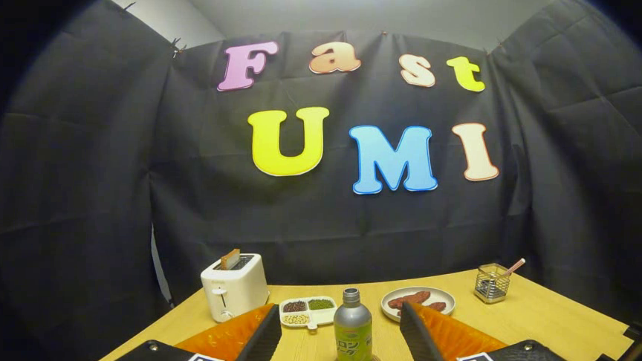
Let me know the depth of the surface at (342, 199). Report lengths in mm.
~886 millimeters
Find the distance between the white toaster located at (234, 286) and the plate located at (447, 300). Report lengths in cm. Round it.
~53 centimeters
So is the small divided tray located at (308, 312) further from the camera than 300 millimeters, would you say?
yes
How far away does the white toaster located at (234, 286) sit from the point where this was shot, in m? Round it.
~0.47 meters
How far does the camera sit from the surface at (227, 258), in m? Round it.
~0.55 meters
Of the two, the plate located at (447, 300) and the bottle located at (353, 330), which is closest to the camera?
the bottle
